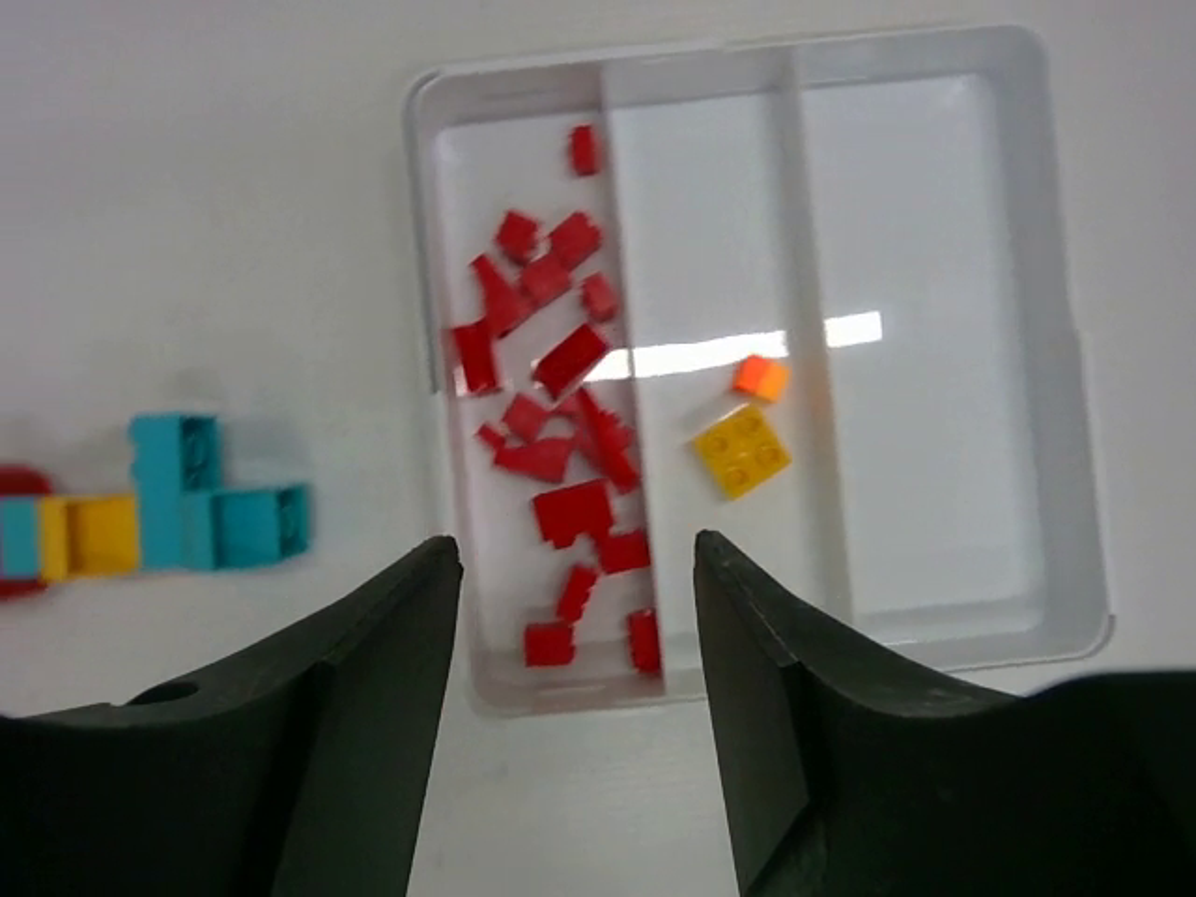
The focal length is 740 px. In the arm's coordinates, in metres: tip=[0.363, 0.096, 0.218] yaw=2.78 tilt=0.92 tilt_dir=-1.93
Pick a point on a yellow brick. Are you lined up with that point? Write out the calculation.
Yellow brick: at (740, 449)
Where the gripper would land if it went straight down: (595, 519)
Gap right in the image ≈ 0.062 m
Gap up in the image ≈ 0.029 m
Image right, in the arm's axes = (cos(yaw), sin(yaw)) = (cos(2.78), sin(2.78)) = (-0.935, 0.354)
Image up, in the arm's axes = (-sin(yaw), cos(yaw)) = (-0.354, -0.935)
Move = gap right · image right + gap up · image up = 0.062 · (-0.935, 0.354) + 0.029 · (-0.354, -0.935) = (-0.068, -0.005) m
Target = tip + move = (0.363, 0.096) + (-0.068, -0.005) = (0.295, 0.091) m
Distance to move = √((-0.068)² + (-0.005)²) = 0.068 m
Lined up (within 0.02 m)? 0.068 ≥ 0.02, so no
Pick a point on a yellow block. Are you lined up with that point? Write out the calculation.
Yellow block: at (88, 531)
Where the gripper would land if it went straight down: (595, 519)
Gap right in the image ≈ -0.199 m
Gap up in the image ≈ 0.000 m
Image right, in the arm's axes = (cos(yaw), sin(yaw)) = (cos(2.78), sin(2.78)) = (-0.935, 0.354)
Image up, in the arm's axes = (-sin(yaw), cos(yaw)) = (-0.354, -0.935)
Move = gap right · image right + gap up · image up = -0.199 · (-0.935, 0.354) + 0.000 · (-0.354, -0.935) = (0.186, -0.070) m
Target = tip + move = (0.363, 0.096) + (0.186, -0.070) = (0.549, 0.026) m
Distance to move = √(0.186² + (-0.070)²) = 0.199 m
Lined up (within 0.02 m)? 0.199 ≥ 0.02, so no
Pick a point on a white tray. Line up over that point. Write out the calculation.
White tray: at (832, 206)
Where the gripper would land if it went straight down: (595, 519)
Gap right in the image ≈ 0.110 m
Gap up in the image ≈ 0.140 m
Image right, in the arm's axes = (cos(yaw), sin(yaw)) = (cos(2.78), sin(2.78)) = (-0.935, 0.354)
Image up, in the arm's axes = (-sin(yaw), cos(yaw)) = (-0.354, -0.935)
Move = gap right · image right + gap up · image up = 0.110 · (-0.935, 0.354) + 0.140 · (-0.354, -0.935) = (-0.152, -0.092) m
Target = tip + move = (0.363, 0.096) + (-0.152, -0.092) = (0.211, 0.004) m
Distance to move = √((-0.152)² + (-0.092)²) = 0.178 m
Lined up already (within 0.02 m)? 0.178 ≥ 0.02, so no
